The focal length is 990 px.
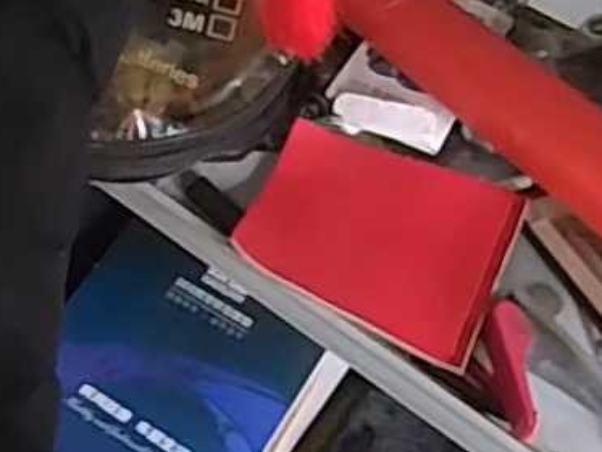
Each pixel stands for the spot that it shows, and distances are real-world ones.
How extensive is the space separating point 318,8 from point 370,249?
0.620ft

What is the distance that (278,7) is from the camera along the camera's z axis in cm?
52.8

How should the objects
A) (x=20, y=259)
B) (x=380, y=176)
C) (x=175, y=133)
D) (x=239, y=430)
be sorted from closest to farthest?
1. (x=20, y=259)
2. (x=175, y=133)
3. (x=380, y=176)
4. (x=239, y=430)

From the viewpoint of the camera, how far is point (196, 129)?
2.080 ft

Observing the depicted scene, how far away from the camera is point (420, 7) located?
69.4 cm

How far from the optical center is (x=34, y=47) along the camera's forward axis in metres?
0.370

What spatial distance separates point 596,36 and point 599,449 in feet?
0.951

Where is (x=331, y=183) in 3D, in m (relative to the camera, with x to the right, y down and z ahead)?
(0.020, -0.030, 0.684)

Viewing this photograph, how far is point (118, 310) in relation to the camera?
1250 mm

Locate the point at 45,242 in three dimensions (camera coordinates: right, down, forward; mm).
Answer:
(-106, 7, 404)

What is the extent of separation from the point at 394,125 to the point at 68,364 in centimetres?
67.4

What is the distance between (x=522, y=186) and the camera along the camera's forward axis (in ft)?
2.272

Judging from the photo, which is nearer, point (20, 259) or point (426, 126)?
point (20, 259)

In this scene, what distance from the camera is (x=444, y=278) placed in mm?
655

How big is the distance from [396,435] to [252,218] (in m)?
0.658

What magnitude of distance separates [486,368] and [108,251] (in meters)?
0.742

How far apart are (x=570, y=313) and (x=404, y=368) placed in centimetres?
11.7

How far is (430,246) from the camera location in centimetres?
66.7

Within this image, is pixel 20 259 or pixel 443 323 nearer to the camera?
pixel 20 259

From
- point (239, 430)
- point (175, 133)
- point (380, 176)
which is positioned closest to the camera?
point (175, 133)

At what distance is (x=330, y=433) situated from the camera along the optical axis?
1253 millimetres

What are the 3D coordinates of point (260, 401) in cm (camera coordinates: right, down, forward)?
(-5.0, 20.7, 118.5)
